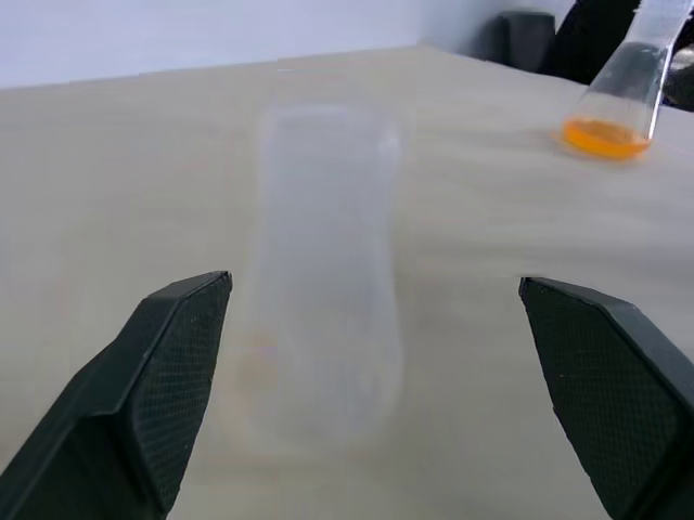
- the surface at 643,69 further from lens than the surface at 196,354
- yes
- Can you tell me whether the surface at 547,309 or the surface at 616,351 is closer to the camera?
- The surface at 616,351 is in front.
- For the log: distance between the surface at 547,309 and the surface at 188,393 in inches?
- roughly 2.9 inches
